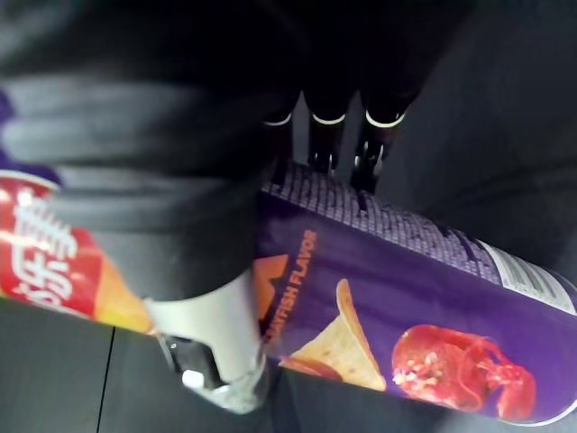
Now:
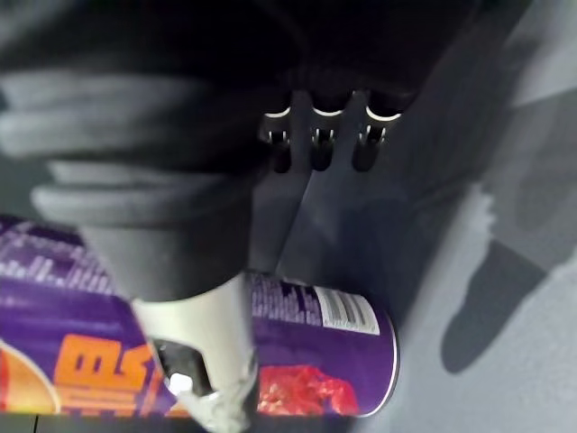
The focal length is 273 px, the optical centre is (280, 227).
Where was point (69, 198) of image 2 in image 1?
on the gripper
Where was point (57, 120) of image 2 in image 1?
on the gripper
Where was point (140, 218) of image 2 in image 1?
on the gripper
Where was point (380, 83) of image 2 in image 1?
on the gripper
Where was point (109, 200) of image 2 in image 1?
on the gripper
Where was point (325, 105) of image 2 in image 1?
on the gripper
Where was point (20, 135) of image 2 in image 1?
on the gripper
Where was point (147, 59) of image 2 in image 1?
on the gripper
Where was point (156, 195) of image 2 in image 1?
on the gripper
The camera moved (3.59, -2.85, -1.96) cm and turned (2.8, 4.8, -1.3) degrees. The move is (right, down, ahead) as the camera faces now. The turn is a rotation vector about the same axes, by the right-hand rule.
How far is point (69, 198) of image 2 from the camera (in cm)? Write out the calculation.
In image 1: it moves with the camera, so can't triangulate
Depth ~ 5.1 cm
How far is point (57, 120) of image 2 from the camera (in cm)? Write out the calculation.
In image 1: it moves with the camera, so can't triangulate
Depth ~ 4.3 cm
